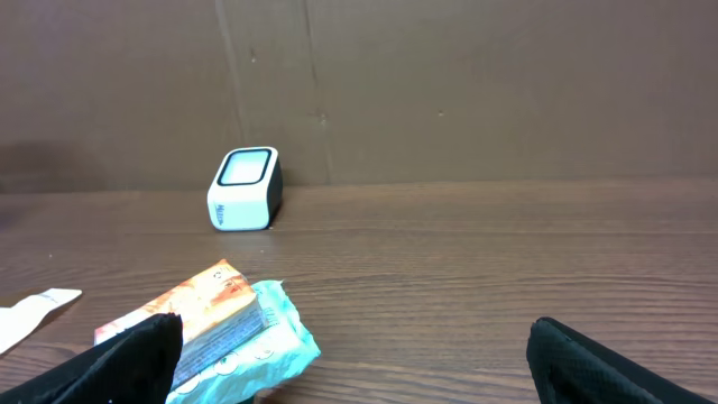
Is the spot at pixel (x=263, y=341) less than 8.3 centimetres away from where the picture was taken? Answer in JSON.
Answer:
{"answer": false}
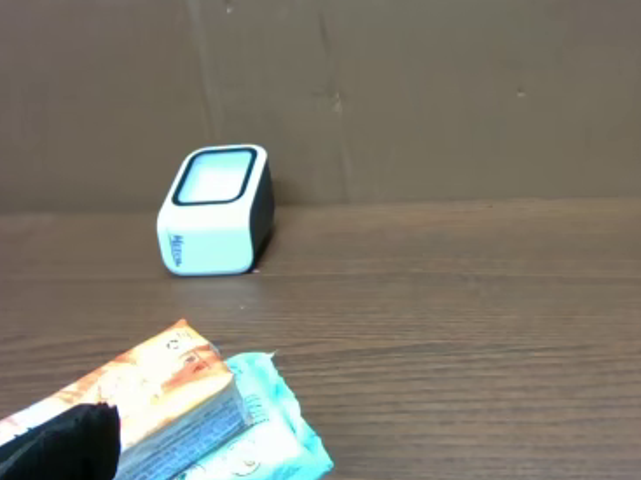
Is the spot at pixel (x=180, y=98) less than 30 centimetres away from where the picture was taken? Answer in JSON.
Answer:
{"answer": false}
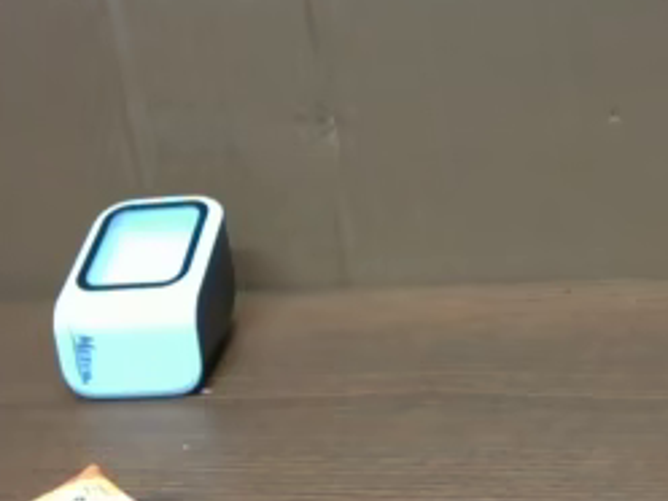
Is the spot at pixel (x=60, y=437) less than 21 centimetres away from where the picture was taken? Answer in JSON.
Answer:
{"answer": false}
